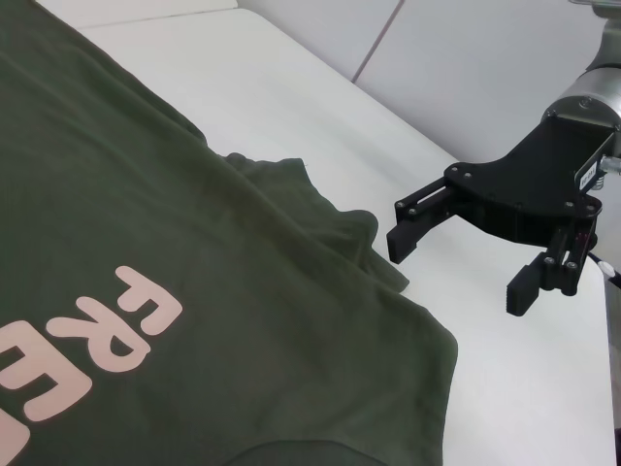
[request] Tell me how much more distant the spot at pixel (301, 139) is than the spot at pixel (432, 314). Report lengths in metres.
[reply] 0.113 m.
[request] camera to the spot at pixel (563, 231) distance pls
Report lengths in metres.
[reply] 0.304 m.
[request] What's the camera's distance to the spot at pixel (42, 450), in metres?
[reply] 0.257 m.
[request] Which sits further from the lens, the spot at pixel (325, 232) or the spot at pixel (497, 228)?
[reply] The spot at pixel (325, 232).
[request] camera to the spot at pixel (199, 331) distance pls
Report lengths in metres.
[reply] 0.346 m.
